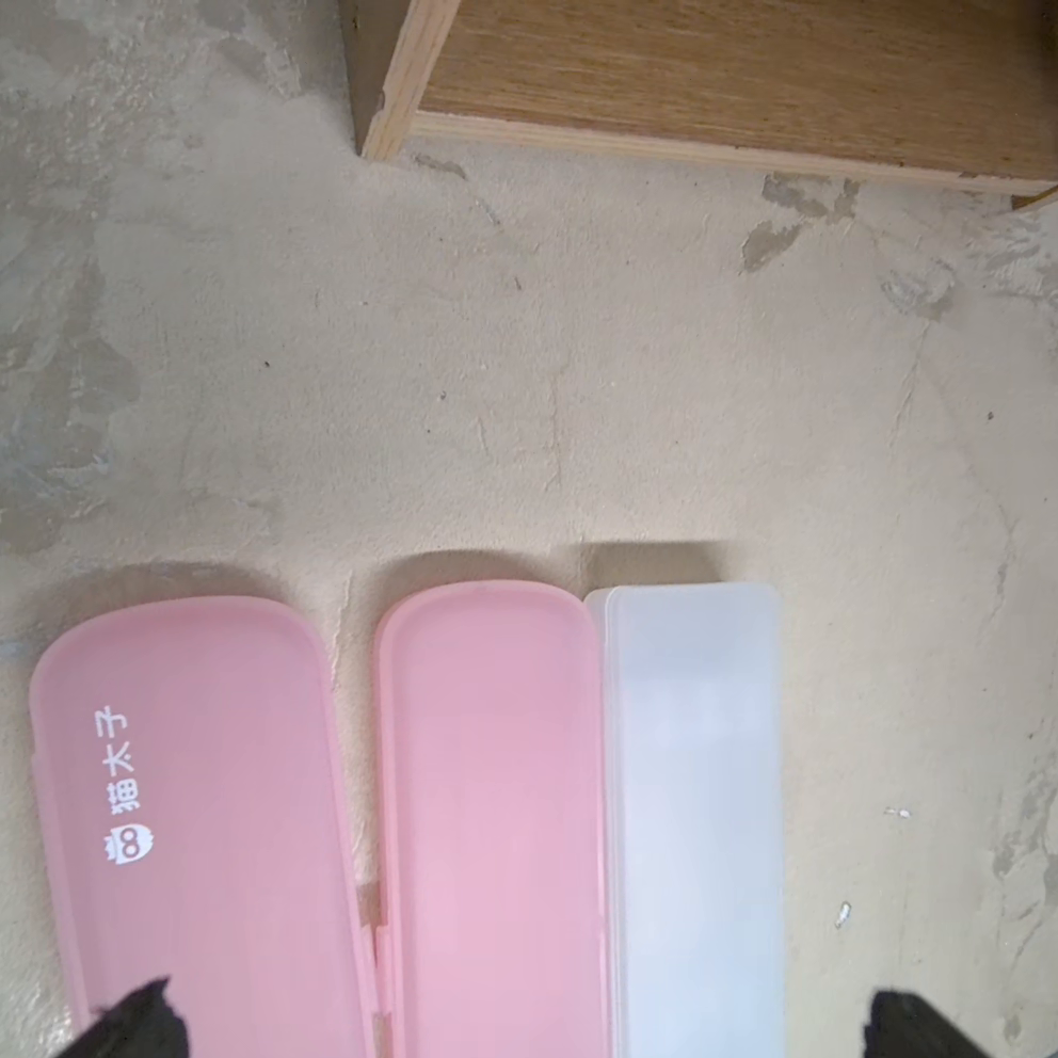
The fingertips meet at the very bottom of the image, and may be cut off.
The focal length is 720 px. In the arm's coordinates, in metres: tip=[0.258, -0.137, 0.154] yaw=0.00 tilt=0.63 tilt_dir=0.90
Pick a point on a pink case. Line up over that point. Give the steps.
Pink case: at (489, 651)
Spot straight below the gripper: (348, 799)
Gap right in the picture ≈ 0.039 m
Gap up in the picture ≈ 0.044 m
Picture right, in the arm's axes = (cos(yaw), sin(yaw)) = (cos(0.00), sin(0.00)) = (1.000, 0.000)
Picture up, in the arm's axes = (-sin(yaw), cos(yaw)) = (0.000, 1.000)
Move = gap right · picture right + gap up · picture up = 0.039 · (1.000, 0.000) + 0.044 · (0.000, 1.000) = (0.039, 0.044) m
Target = tip + move = (0.258, -0.137) + (0.039, 0.044) = (0.297, -0.093) m
Length of the move = √(0.039² + 0.044²) = 0.059 m
Lined up before the move (within 0.02 m)? 0.059 ≥ 0.02, so no
